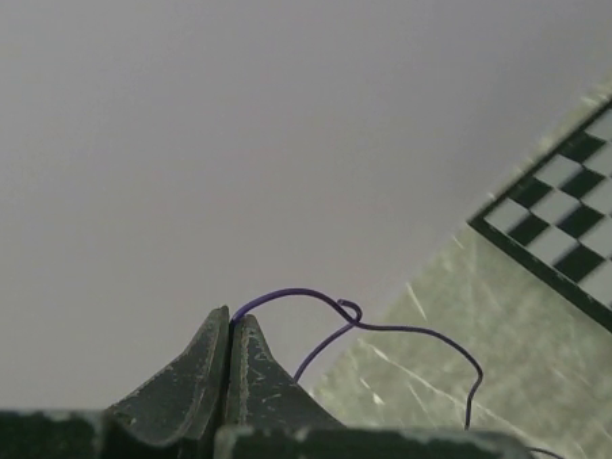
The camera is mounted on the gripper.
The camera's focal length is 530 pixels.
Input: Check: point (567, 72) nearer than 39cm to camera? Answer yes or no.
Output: No
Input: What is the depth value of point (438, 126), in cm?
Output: 61.6cm
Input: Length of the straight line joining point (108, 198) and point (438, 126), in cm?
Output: 36.6cm
